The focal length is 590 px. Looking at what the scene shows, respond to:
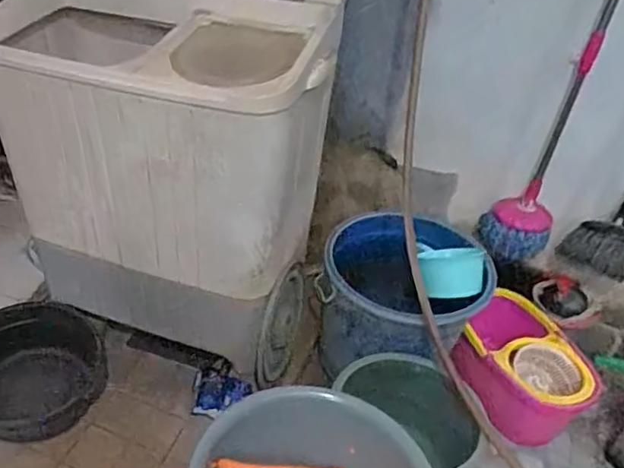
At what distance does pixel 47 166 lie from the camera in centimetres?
133.8

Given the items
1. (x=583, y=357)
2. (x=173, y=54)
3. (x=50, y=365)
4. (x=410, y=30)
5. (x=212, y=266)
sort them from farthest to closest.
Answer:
(x=410, y=30) → (x=583, y=357) → (x=50, y=365) → (x=212, y=266) → (x=173, y=54)

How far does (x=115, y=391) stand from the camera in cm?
159.3

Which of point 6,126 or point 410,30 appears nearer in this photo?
point 6,126

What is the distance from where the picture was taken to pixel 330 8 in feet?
4.42

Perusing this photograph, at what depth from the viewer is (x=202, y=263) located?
138.1cm

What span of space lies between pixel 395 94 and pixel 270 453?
146.0 cm

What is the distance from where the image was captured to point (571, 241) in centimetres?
188.5

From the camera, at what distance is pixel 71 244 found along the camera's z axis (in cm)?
146.0

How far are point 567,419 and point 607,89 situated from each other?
87.4 centimetres

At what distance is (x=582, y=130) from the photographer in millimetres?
1808

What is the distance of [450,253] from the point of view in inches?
66.17

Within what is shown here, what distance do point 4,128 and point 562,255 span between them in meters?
1.59

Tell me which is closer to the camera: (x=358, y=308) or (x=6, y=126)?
(x=6, y=126)

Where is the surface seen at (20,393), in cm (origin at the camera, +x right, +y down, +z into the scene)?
(-79.3, 43.3, 147.8)

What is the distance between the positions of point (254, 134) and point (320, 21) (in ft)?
1.13

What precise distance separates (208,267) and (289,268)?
239mm

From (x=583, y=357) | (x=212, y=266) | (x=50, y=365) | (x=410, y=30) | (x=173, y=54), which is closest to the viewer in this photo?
(x=173, y=54)

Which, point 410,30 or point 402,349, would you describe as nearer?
point 402,349

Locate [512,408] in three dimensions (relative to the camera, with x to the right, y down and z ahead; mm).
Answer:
(531, 478, 1667)

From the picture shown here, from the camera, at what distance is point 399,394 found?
5.067ft

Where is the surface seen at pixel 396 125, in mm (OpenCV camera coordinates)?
(260, -346, 2065)

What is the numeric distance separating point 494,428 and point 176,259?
0.99m
